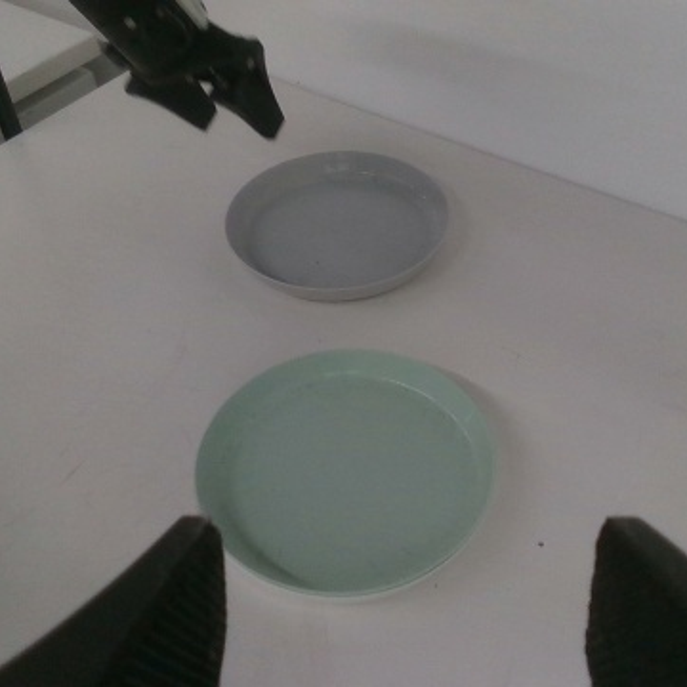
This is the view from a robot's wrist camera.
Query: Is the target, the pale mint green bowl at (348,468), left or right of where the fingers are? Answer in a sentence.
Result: Compared with the jaws, the pale mint green bowl at (348,468) is off to the left.
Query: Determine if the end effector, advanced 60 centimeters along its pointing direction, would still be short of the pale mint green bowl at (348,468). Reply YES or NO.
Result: NO
